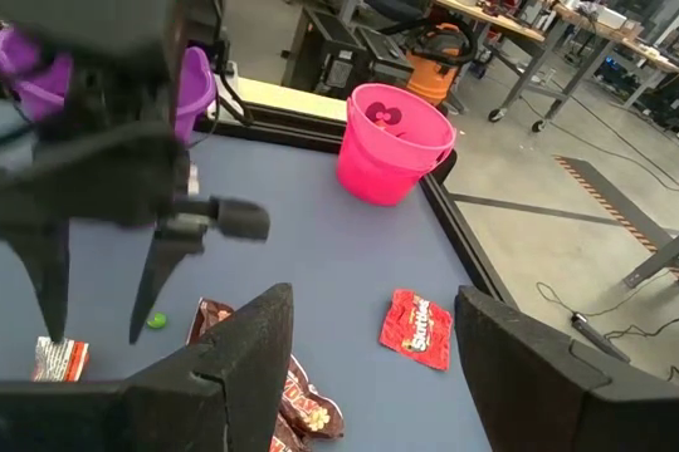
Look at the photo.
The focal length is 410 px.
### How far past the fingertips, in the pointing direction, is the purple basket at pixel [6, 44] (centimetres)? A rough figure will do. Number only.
24

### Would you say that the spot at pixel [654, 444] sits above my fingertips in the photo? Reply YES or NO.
NO.

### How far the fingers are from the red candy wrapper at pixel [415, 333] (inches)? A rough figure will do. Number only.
13

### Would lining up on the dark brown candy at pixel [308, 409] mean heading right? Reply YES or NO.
NO.

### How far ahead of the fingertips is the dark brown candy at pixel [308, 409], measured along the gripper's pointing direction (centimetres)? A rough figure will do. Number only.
15

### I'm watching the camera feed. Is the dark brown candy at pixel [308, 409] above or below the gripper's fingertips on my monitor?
Below.

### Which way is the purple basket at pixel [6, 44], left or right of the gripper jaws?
left

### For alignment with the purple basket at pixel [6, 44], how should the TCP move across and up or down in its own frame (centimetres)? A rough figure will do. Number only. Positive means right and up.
[-27, 8]

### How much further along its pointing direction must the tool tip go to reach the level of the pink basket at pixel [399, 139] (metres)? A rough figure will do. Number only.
0.39

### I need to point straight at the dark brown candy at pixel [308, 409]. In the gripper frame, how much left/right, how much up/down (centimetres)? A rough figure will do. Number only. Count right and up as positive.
[-3, -18]

